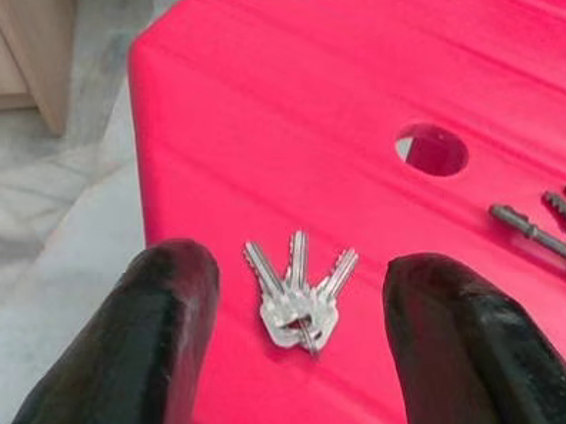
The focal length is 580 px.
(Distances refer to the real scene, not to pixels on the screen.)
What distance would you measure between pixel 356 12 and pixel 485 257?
0.152m

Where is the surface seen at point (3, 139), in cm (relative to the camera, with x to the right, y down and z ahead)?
(-40.8, -10.6, 82.1)

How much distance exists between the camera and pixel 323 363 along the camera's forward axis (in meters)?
0.202

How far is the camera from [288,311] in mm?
210

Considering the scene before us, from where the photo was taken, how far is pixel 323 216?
23.7 cm

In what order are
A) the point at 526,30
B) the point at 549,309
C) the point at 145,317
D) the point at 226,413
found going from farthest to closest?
the point at 526,30 → the point at 549,309 → the point at 226,413 → the point at 145,317

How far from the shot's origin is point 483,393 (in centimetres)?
6.3

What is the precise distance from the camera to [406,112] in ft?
0.890

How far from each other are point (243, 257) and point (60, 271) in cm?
55.7

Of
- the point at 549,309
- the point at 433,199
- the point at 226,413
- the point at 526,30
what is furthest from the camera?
the point at 526,30

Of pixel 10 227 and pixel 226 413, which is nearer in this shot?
pixel 226 413

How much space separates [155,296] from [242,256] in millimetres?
155

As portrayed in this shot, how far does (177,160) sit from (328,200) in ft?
0.223

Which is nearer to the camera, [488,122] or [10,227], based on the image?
[488,122]

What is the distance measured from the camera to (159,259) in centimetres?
8.2

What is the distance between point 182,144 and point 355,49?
0.103 metres

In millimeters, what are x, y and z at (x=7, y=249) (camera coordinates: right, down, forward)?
(-359, 48, 725)

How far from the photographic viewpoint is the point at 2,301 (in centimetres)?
68.4

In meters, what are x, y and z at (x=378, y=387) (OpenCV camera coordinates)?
(0.033, 0.062, 0.199)

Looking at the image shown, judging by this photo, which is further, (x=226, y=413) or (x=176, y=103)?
(x=176, y=103)

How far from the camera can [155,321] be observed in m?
0.066

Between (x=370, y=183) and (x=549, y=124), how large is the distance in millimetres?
93

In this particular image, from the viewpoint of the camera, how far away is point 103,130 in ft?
2.742
